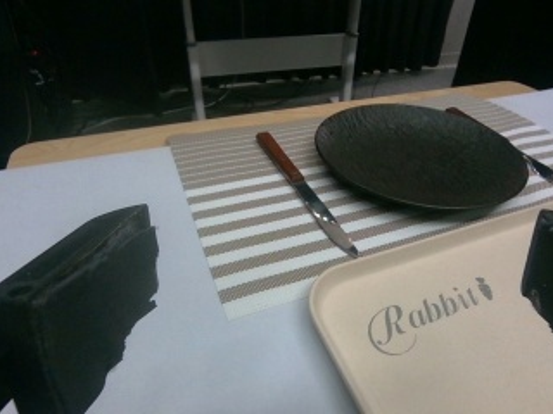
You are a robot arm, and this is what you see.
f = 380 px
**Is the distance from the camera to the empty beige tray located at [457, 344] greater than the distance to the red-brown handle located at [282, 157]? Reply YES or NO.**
NO

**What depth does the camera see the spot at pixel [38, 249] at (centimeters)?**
29.1 centimeters

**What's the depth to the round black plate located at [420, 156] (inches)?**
15.1 inches

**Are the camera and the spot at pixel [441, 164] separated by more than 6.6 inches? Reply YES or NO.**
YES

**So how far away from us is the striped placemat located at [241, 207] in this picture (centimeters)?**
32.7 centimeters

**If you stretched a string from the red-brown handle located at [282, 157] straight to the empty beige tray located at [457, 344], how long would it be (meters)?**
0.231 meters

